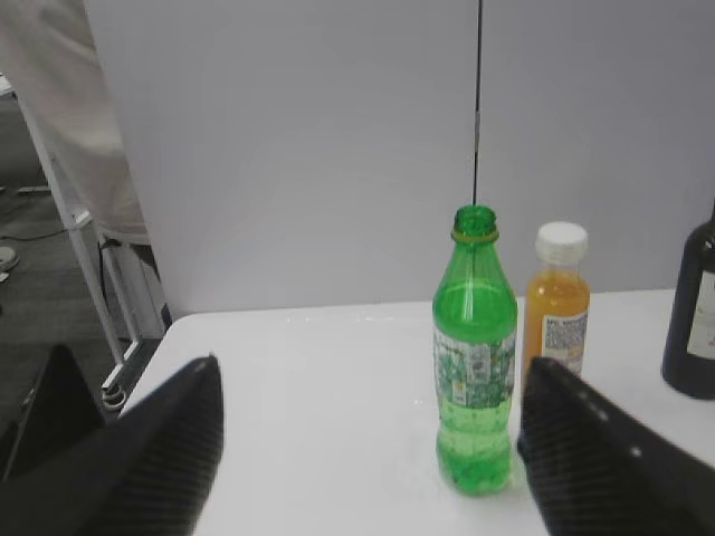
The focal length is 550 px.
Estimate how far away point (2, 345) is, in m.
1.818
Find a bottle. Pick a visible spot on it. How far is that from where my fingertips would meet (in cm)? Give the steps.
Where the fingertips would meet: pixel (370, 399), depth ≈ 12.0 cm
Bottle: pixel (477, 357), depth ≈ 38.4 cm
Ahead = object depth - fingertip depth = 38.4 - 12.0 = 26.4 cm
Right of the fingertips ≈ 7.9 cm
Down from the fingertips ≈ 4.2 cm
Distance = √(ahead² + right² + down²) = √(26.4² + 7.9² + 4.2²) = 27.9 cm
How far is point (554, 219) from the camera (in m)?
0.642
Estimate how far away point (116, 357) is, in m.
1.493
